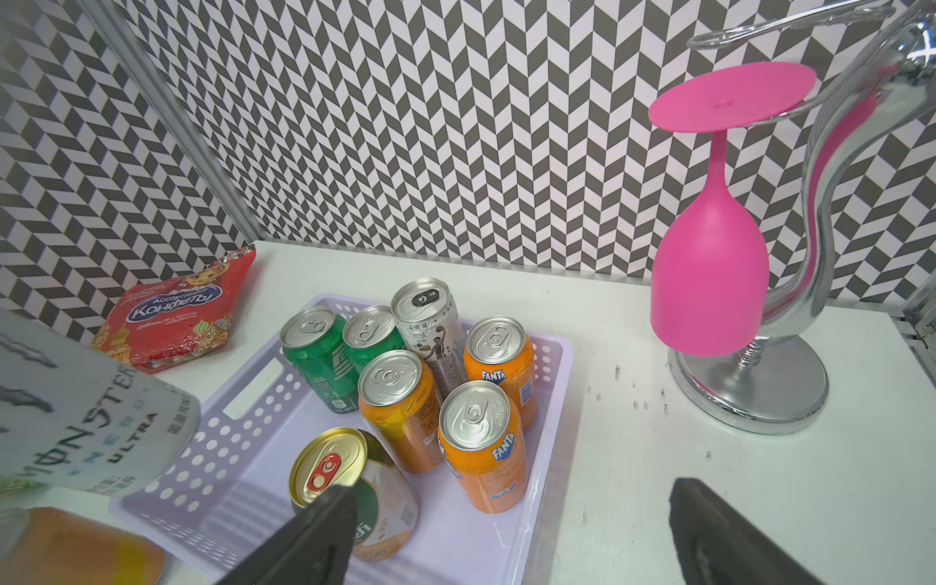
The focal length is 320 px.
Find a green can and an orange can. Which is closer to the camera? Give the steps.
Green can: at (310, 336), depth ≈ 32.4 cm
Orange can: at (479, 419), depth ≈ 23.9 cm
Comparison: 23.9 < 32.4
Closer: orange can
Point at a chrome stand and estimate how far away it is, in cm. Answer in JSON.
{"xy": [768, 399], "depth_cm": 32.7}
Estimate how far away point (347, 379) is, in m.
0.36
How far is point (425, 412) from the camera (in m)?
0.28
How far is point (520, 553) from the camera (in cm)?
21.1
